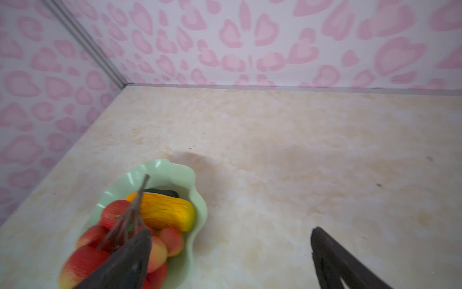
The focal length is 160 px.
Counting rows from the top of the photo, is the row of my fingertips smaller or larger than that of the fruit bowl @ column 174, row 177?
The row number is larger for the fingertips.
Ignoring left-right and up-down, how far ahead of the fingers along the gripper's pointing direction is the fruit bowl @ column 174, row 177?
That'd be 19.5 cm.
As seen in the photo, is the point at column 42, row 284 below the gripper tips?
Yes.
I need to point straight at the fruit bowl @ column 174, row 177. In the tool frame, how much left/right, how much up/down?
Go 10.5 cm to the left and 10.8 cm down.
